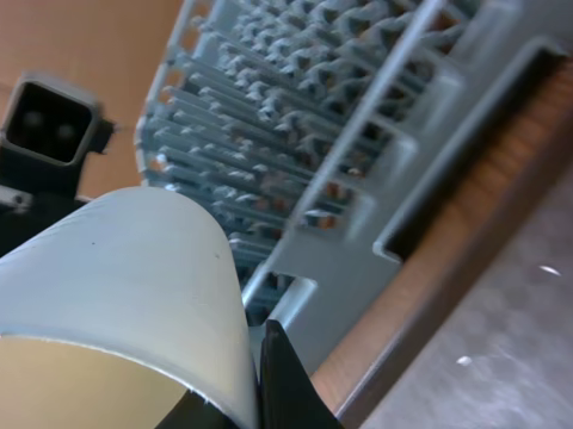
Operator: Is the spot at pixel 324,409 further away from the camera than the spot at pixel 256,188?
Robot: No
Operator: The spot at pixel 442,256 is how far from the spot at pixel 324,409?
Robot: 0.220 m
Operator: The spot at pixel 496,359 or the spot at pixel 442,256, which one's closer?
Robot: The spot at pixel 496,359
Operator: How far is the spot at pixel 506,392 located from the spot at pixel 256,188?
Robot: 0.275 m
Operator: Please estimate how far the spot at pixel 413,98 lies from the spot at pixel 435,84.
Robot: 0.013 m
